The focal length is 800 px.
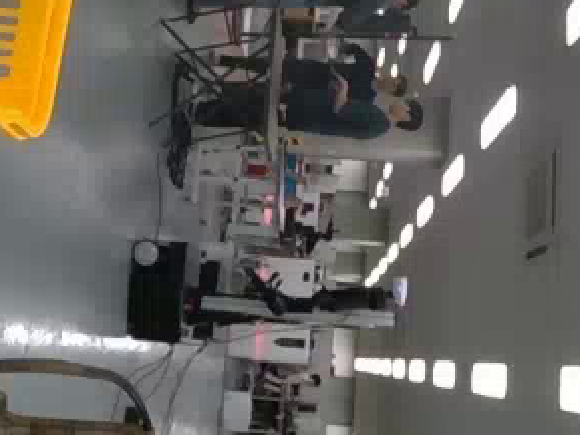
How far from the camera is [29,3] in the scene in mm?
535

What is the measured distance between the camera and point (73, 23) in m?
3.285

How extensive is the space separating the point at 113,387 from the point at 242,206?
348.8 cm

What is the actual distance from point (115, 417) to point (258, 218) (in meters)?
3.528

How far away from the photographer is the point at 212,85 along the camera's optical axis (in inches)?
229.59

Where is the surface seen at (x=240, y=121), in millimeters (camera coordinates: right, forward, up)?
(-371, 5880, 711)

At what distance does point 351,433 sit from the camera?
857.7cm

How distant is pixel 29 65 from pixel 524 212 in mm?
5823

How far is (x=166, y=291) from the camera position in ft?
14.717

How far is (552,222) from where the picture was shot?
5435 mm

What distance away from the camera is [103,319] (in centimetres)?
401.3

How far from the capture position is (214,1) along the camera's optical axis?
557.6cm

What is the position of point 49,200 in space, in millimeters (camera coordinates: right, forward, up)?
(-961, 3110, 69)

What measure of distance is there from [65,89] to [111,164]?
785 millimetres

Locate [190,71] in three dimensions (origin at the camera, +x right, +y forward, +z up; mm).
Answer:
(-698, 5497, 1020)

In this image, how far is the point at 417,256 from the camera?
909.2 cm

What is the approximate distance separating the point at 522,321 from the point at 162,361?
262.4 centimetres
